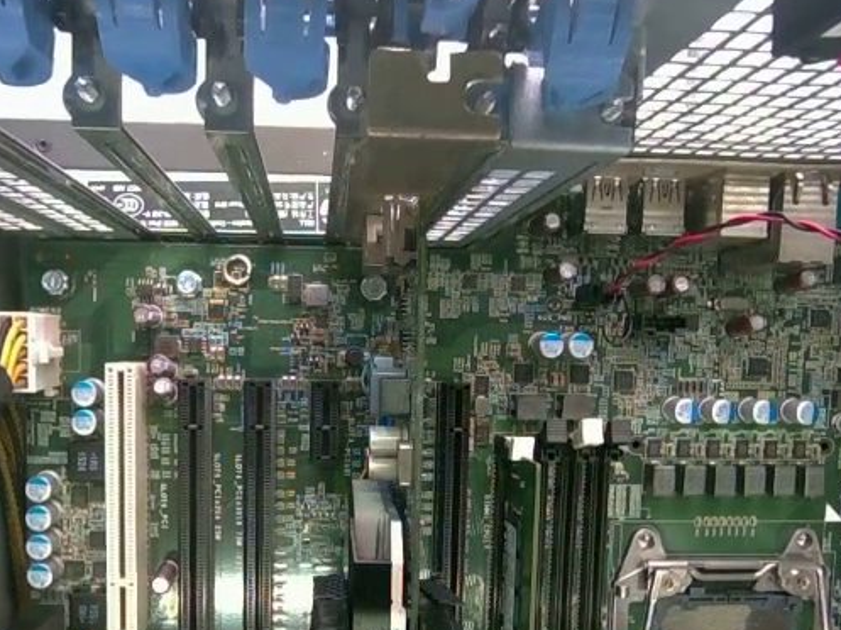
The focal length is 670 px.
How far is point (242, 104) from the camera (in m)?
0.10
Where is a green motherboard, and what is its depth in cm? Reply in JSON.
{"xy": [234, 300], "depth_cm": 20.7}
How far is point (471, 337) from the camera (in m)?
0.21
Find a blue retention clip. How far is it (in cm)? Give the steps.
Position in the image: (285, 34)
Edges: (246, 39), (324, 39)
Size in pixels = 324 - 246 = 78 px
Real size ~ 1.0 cm
Depth = focal length * real size / size in pixels = 670 * 1.0 / 78 = 8.6 cm
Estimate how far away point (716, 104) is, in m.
0.14
